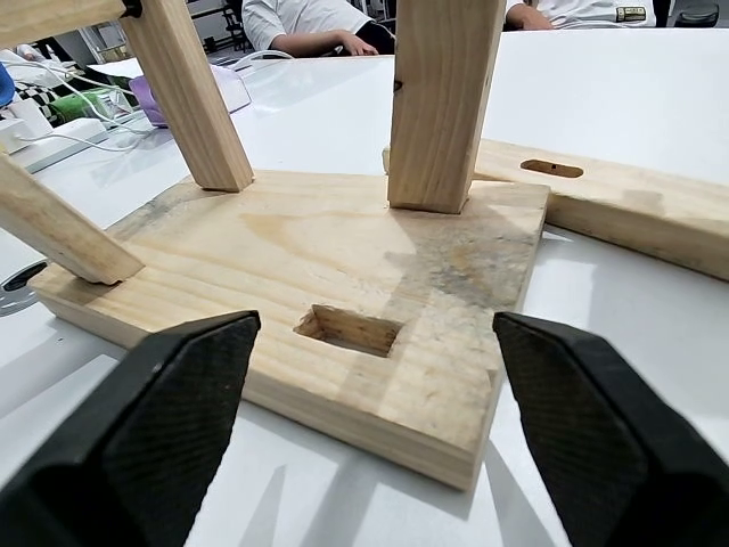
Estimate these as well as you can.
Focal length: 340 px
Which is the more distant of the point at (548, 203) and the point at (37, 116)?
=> The point at (37, 116).
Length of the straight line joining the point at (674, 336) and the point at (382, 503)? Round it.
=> 12 centimetres.
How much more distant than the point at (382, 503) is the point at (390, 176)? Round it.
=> 6 centimetres.
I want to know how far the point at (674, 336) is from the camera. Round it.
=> 12 centimetres.
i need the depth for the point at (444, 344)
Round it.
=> 11 centimetres.
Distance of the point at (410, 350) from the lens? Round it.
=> 11 centimetres.
